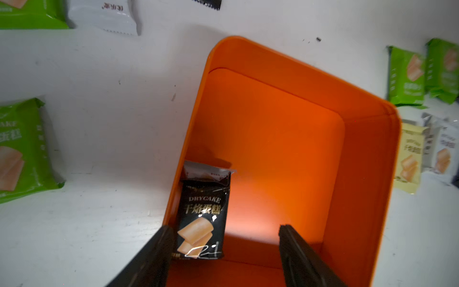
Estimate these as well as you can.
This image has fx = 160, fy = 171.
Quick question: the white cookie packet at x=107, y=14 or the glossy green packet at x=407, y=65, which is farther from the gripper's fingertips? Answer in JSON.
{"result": "glossy green packet"}

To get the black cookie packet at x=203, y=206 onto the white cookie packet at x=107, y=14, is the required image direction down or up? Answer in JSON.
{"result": "up"}

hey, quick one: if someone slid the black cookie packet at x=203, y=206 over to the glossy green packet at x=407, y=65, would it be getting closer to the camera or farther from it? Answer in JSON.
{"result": "farther"}

